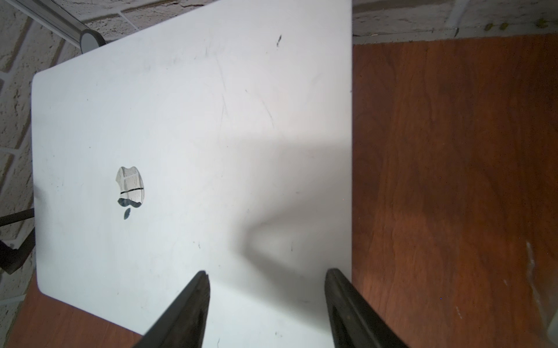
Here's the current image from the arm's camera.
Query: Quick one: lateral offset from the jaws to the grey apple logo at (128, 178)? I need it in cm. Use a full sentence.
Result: The side offset from the fingertips to the grey apple logo at (128, 178) works out to 10.9 centimetres left.
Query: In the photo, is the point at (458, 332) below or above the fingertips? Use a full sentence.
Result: The point at (458, 332) appears below the fingertips in the photo.
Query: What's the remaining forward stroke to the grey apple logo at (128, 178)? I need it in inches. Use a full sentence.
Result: To be level with the grey apple logo at (128, 178), the gripper must still advance 2.7 inches.
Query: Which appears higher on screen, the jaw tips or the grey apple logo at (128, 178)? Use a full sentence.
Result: The grey apple logo at (128, 178) is higher in the picture.
